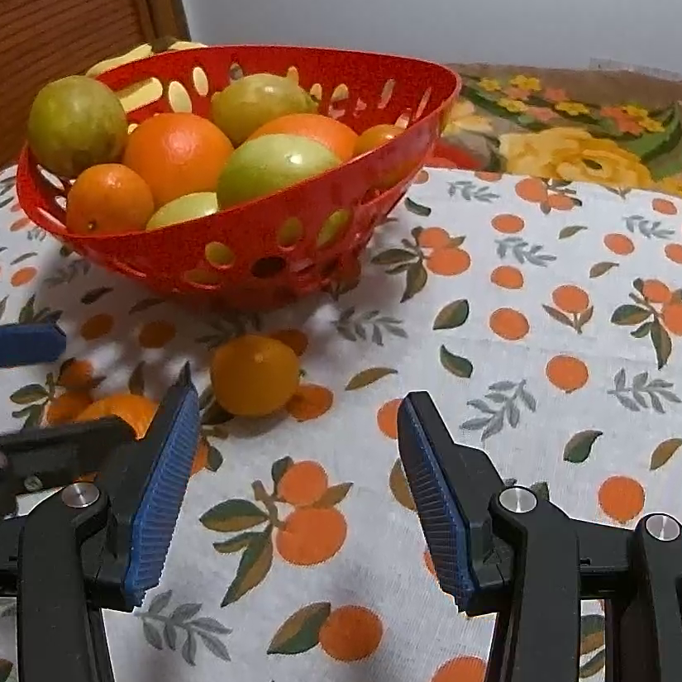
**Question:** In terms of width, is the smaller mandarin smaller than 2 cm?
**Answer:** Nope.

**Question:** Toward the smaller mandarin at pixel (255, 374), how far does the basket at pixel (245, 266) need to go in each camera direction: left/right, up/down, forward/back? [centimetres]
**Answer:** Right: 0 cm, then down: 4 cm, then forward: 0 cm.

